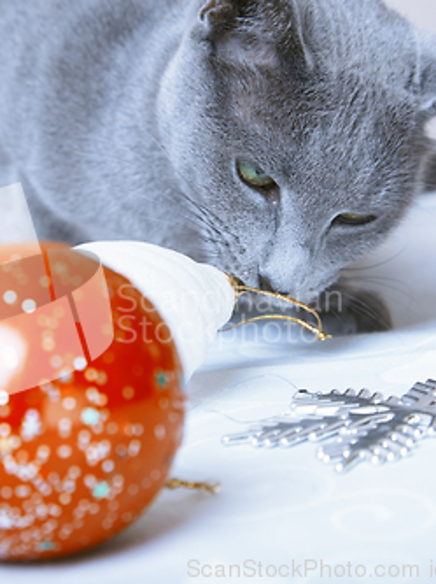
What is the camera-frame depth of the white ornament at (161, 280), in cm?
37.6
